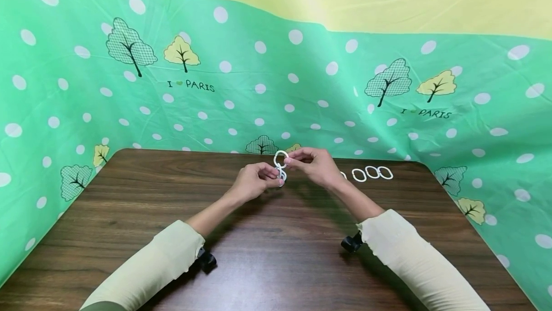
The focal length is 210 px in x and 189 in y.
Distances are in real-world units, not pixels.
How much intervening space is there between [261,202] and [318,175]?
188mm

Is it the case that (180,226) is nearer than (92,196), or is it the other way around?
(180,226)

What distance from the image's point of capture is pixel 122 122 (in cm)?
58.8

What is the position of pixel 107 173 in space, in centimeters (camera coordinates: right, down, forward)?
(-48.2, 5.6, 58.4)

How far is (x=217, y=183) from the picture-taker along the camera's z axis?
58.6 centimetres

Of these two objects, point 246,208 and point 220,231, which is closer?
point 220,231

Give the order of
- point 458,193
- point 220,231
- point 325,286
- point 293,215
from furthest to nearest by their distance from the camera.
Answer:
point 458,193
point 293,215
point 220,231
point 325,286

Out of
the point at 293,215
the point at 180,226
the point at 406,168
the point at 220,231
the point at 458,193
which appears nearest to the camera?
the point at 180,226

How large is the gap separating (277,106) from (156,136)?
38.5cm

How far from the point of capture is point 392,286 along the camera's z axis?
428 millimetres

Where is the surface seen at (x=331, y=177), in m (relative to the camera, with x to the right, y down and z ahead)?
(0.112, 0.049, 0.435)

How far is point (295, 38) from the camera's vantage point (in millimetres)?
378

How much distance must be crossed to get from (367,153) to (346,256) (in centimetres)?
36.1

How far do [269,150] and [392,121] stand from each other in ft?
1.17

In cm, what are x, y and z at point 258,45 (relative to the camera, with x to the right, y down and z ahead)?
(-3.7, -24.9, 43.9)

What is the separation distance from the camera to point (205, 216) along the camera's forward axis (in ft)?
1.29

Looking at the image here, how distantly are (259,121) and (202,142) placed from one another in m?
0.21

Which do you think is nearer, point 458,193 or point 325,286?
point 325,286

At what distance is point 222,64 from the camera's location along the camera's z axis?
0.46 meters

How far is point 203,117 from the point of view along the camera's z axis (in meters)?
0.58

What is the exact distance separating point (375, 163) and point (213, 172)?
0.53 m

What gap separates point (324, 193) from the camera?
58.0 cm

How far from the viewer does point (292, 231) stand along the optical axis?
1.627 feet
